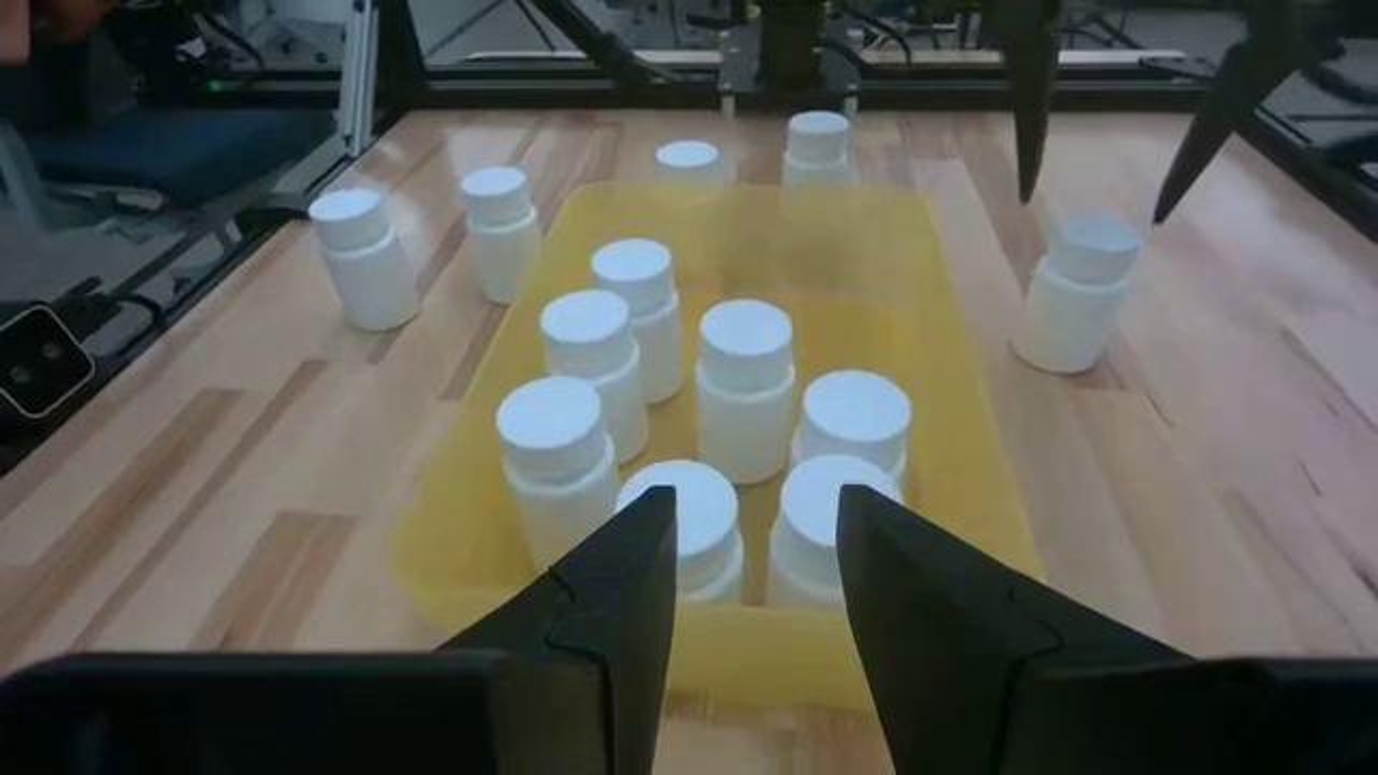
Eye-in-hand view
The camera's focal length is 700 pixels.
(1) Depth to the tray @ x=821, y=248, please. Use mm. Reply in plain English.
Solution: Relative to the camera, the tray @ x=821, y=248 sits at a depth of 388 mm.
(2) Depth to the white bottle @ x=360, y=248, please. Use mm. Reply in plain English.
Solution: Relative to the camera, the white bottle @ x=360, y=248 sits at a depth of 366 mm.
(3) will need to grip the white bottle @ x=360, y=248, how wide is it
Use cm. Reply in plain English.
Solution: The estimated width of the white bottle @ x=360, y=248 is 3.9 cm.
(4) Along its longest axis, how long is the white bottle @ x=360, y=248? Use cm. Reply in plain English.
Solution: Lengthwise, the white bottle @ x=360, y=248 comes in at around 7.5 cm.
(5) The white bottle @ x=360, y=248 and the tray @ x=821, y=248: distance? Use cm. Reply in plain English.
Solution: The straight-line distance between the white bottle @ x=360, y=248 and the tray @ x=821, y=248 is 24.6 cm.
